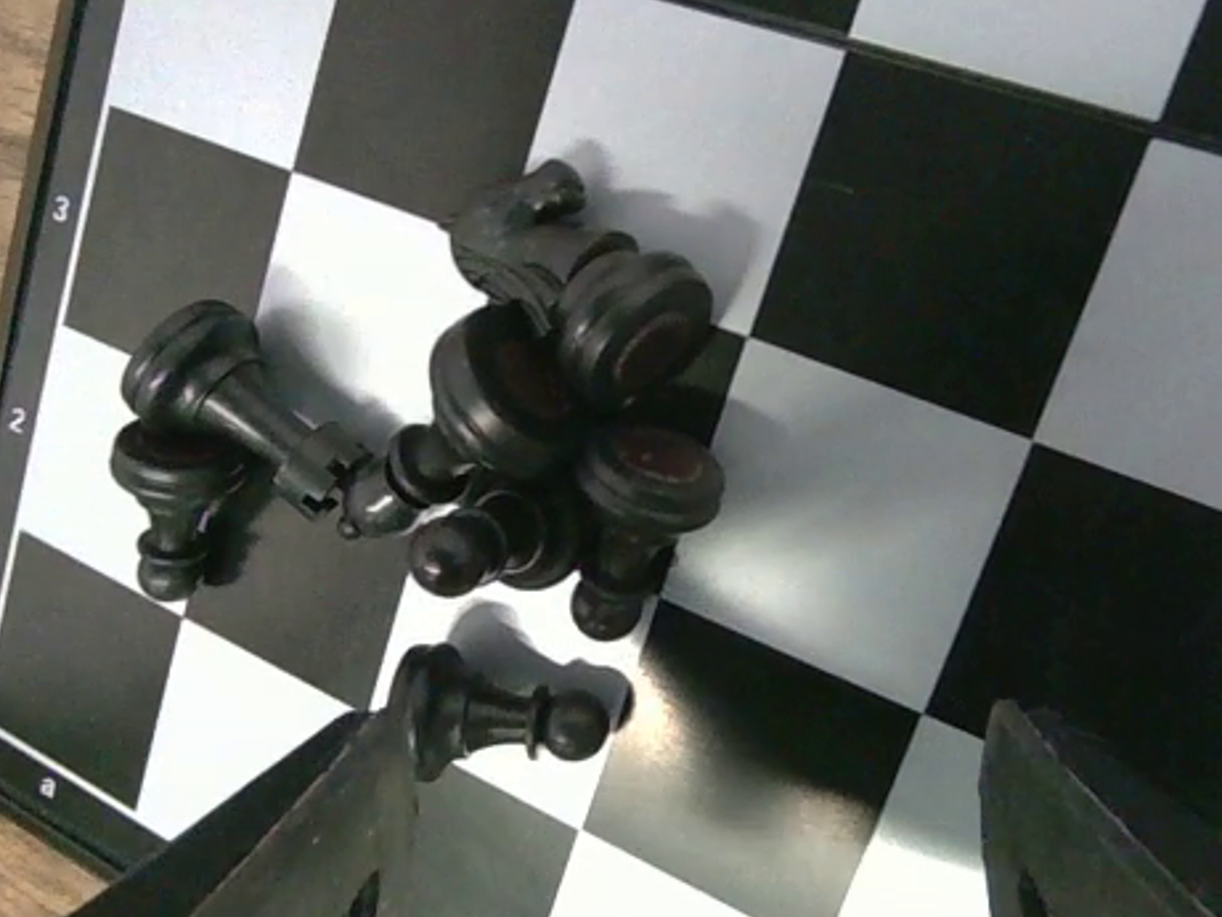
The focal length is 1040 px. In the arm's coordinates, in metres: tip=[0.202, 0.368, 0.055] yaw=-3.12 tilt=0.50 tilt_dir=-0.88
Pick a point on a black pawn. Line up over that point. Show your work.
Black pawn: pixel (181, 478)
Spot straight below the gripper: (760, 696)
Gap right in the picture ≈ -0.070 m
Gap up in the picture ≈ 0.024 m
Picture right, in the arm's axes = (cos(yaw), sin(yaw)) = (cos(-3.12), sin(-3.12)) = (-1.000, -0.022)
Picture up, in the arm's axes = (-sin(yaw), cos(yaw)) = (0.022, -1.000)
Move = gap right * picture right + gap up * picture up = -0.070 * (-1.000, -0.022) + 0.024 * (0.022, -1.000) = (0.071, -0.022) m
New position = tip + move = (0.202, 0.368) + (0.071, -0.022) = (0.273, 0.346) m
Length of the move = sqrt(0.071^2 + (-0.022)^2) = 0.074 m
Lined up to begin with (within 0.02 m)? 0.074 >= 0.02, so no
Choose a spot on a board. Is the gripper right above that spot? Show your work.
Board: pixel (1069, 109)
Spot straight below the gripper: (760, 696)
Gap right in the picture ≈ 0.031 m
Gap up in the picture ≈ 0.062 m
Picture right, in the arm's axes = (cos(yaw), sin(yaw)) = (cos(-3.12), sin(-3.12)) = (-1.000, -0.022)
Picture up, in the arm's axes = (-sin(yaw), cos(yaw)) = (0.022, -1.000)
Move = gap right * picture right + gap up * picture up = 0.031 * (-1.000, -0.022) + 0.062 * (0.022, -1.000) = (-0.030, -0.063) m
New position = tip + move = (0.202, 0.368) + (-0.030, -0.063) = (0.172, 0.305) m
Length of the move = sqrt((-0.030)^2 + (-0.063)^2) = 0.070 m
Lined up (within 0.02 m)? 0.070 >= 0.02, so no
